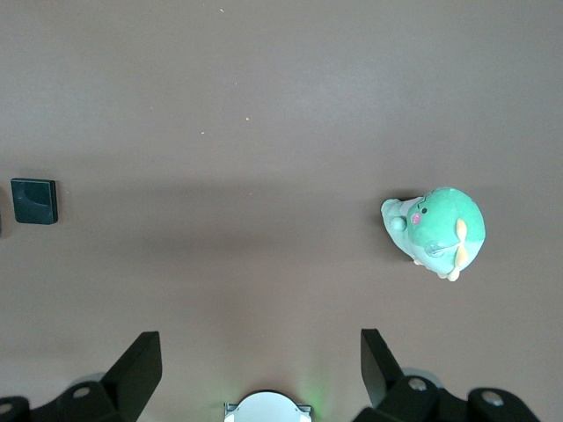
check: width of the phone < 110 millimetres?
yes
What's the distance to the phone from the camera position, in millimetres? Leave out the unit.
625
